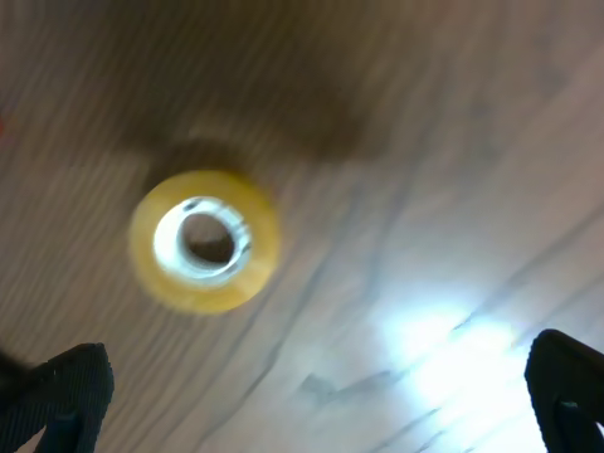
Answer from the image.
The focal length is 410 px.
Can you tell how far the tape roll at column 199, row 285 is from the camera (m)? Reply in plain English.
The estimated depth of the tape roll at column 199, row 285 from the camera is 0.159 metres.
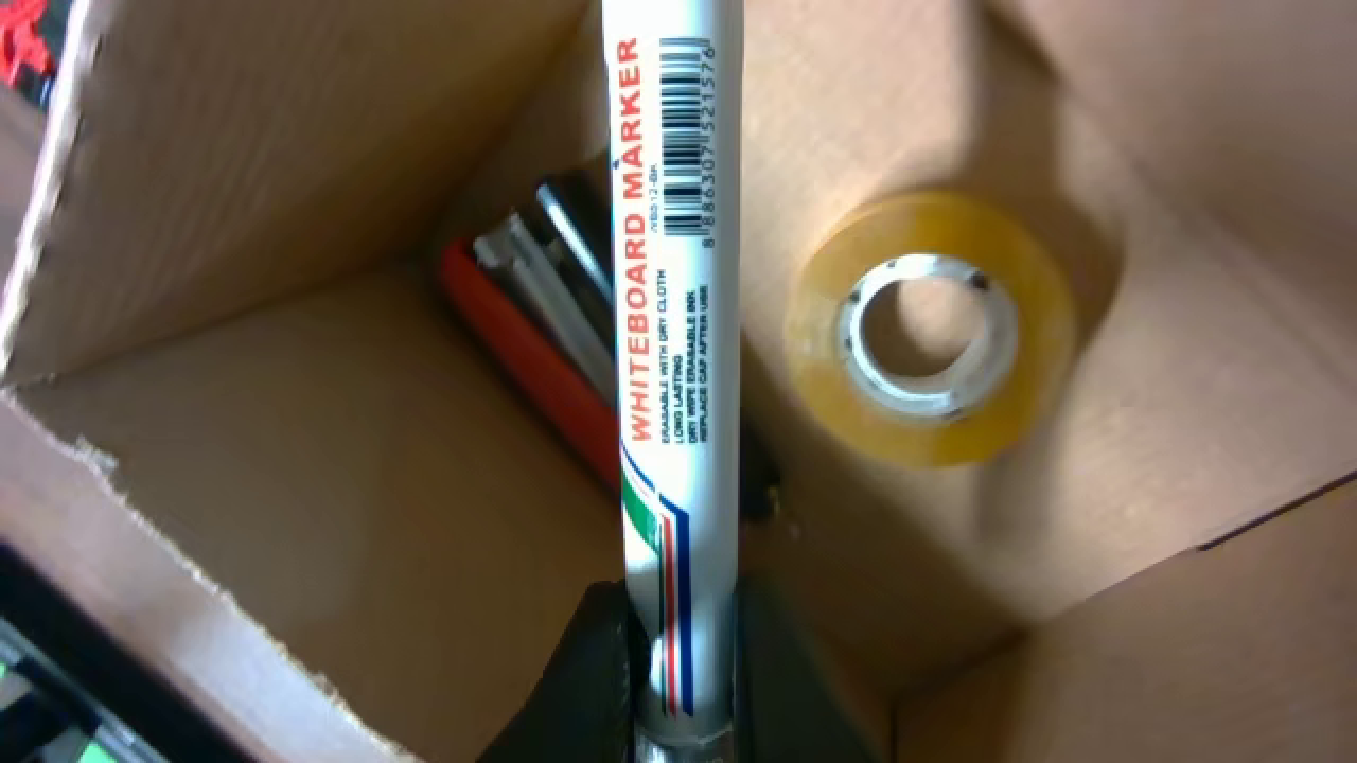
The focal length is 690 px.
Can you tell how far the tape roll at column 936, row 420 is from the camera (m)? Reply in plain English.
The estimated depth of the tape roll at column 936, row 420 from the camera is 0.145 metres.
